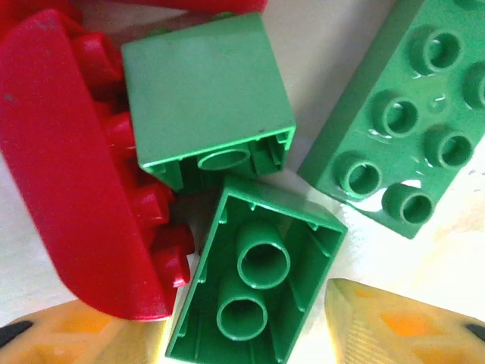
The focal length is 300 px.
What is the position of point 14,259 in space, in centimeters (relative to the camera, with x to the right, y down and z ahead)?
(-7.1, 2.4, 9.2)

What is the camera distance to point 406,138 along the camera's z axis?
0.070m

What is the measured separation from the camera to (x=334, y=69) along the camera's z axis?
8.6 centimetres

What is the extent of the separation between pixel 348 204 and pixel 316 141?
0.022 m

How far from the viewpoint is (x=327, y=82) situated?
86 millimetres

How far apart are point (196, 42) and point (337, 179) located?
4.5 centimetres

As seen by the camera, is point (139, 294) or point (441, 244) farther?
point (441, 244)

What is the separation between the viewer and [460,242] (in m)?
0.100

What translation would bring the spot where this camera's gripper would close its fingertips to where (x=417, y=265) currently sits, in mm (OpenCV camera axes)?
(59, -1, 6)

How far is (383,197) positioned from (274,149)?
0.030 m

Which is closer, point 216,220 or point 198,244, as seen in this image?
point 216,220

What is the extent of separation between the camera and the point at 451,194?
96mm

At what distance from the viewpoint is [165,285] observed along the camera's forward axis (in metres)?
0.066

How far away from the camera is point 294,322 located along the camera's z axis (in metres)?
0.081

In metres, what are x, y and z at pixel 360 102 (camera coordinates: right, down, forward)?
(0.029, -0.019, 0.072)

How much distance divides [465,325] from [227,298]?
2.07 inches

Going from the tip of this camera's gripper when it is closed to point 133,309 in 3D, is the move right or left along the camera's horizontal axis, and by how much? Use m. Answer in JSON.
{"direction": "left", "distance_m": 0.025}

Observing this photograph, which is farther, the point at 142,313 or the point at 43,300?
the point at 43,300

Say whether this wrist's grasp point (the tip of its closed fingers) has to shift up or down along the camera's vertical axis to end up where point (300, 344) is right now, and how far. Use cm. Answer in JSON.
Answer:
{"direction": "down", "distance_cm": 2.8}

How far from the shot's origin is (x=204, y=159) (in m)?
0.069

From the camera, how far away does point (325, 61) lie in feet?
0.279

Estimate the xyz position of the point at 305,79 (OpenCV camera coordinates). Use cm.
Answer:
(1.8, -2.9, 8.6)

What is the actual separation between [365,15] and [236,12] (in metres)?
0.038

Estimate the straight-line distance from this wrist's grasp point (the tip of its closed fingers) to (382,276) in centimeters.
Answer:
4.7

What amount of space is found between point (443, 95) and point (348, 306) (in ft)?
0.182
